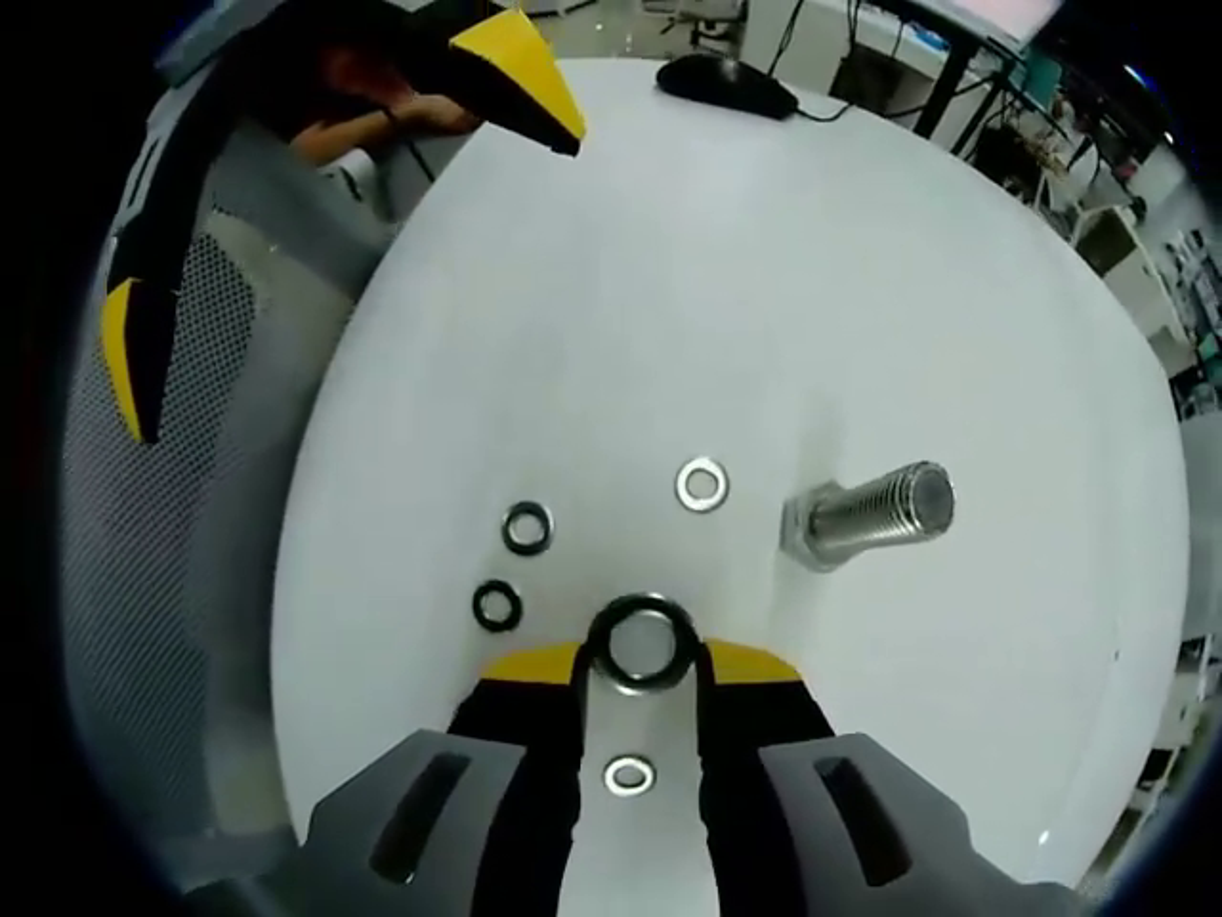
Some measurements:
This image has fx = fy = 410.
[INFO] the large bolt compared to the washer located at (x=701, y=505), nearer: The large bolt.
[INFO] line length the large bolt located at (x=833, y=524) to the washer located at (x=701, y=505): 4.7 cm.
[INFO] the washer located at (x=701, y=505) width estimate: 1.9 cm.
